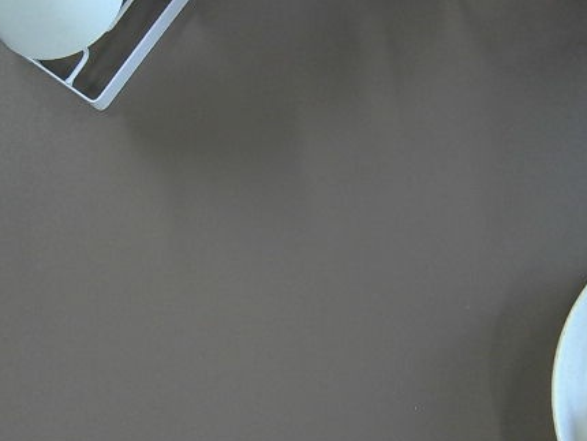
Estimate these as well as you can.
| distance from camera to point [243, 299] (inches) | 15.1 |
| point [152, 174] distance from lens (inches) | 15.9 |
| distance camera to point [404, 230] (inches) | 15.1 |
| Distance (point [217, 123], point [167, 391]) (inches) | 6.7 |
| distance camera to point [217, 123] (inches) | 16.1 |
| point [508, 352] distance from lens (inches) | 14.4 |
| depth of point [167, 391] (inches) | 14.7 |
| point [369, 434]–point [404, 230] distance (inches) | 4.8 |
